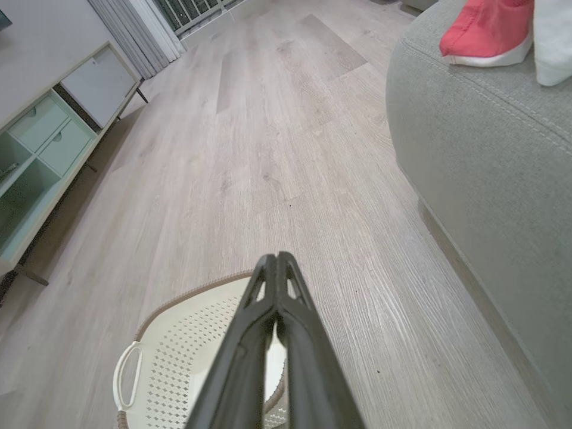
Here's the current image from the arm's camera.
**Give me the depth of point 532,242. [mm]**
Approximately 232 millimetres.

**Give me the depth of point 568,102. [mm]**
Approximately 205 millimetres.

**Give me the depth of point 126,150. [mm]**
Approximately 1941 millimetres.

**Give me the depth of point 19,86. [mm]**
Approximately 1715 millimetres.

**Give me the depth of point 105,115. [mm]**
Approximately 1894 millimetres.

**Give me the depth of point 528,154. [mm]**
Approximately 218 millimetres.

